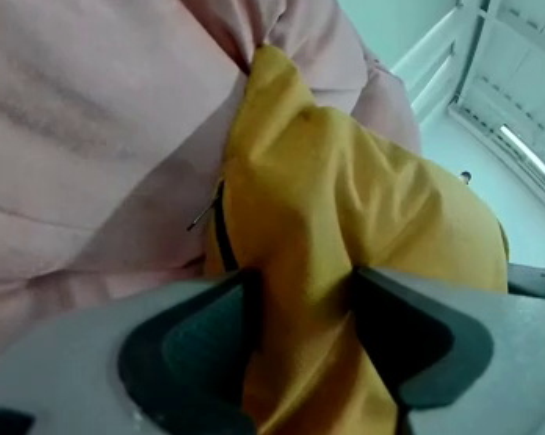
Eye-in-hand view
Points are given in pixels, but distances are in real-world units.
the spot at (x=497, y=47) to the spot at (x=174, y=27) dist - 3.84m.
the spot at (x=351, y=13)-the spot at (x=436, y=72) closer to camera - The spot at (x=351, y=13).
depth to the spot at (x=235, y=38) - 0.09m.
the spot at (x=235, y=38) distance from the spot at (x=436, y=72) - 3.73m.
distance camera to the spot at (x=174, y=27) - 0.06m.
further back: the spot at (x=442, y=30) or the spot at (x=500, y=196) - The spot at (x=500, y=196).
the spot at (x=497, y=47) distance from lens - 1.66m.
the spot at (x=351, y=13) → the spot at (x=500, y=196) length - 4.85m.
